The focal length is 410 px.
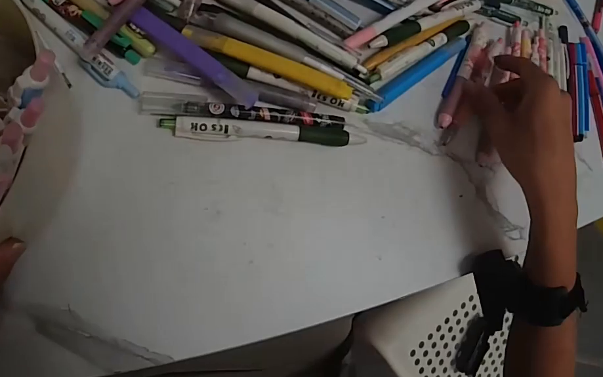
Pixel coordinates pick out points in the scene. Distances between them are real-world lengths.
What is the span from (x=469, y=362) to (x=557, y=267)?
1.598 ft

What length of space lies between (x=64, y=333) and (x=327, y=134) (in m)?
0.227

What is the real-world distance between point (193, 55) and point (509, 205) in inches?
11.64

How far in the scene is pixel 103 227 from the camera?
9.35 inches

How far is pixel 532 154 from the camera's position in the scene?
0.248 metres

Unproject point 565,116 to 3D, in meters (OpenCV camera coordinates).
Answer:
(0.196, -0.057, 0.252)

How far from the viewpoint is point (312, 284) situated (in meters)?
0.277

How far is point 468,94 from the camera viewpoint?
1.028 feet

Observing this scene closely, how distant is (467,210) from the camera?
0.323m

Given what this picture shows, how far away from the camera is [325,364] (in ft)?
1.364

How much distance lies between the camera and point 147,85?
252 mm

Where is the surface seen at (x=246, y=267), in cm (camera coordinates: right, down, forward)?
(-3.7, 5.2, 26.6)

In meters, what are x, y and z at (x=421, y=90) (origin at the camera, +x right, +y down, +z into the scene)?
(0.098, -0.081, 0.316)

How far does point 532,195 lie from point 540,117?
0.057 m

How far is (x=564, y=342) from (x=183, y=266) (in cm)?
30.0

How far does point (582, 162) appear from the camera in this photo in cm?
37.8

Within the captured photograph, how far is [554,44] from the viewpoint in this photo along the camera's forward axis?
0.367 metres
